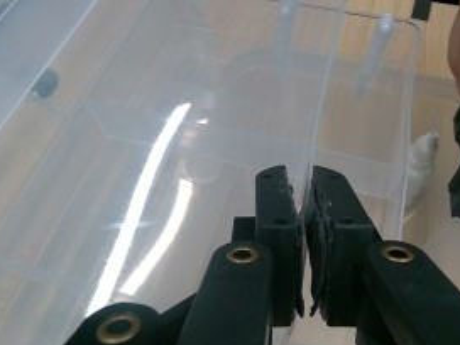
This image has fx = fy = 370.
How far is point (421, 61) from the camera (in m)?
0.401
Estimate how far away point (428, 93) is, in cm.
37.7
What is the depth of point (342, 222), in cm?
8.5
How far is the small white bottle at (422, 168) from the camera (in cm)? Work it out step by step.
Real size ~ 2.0 cm
Endpoints: (407, 166), (434, 170)
Size in the image = sqrt((434 - 407)**2 + (170 - 166)**2) = 27 px
Depth = focal length * real size / size in the image = 370 * 2.0 / 27 = 27.4 cm
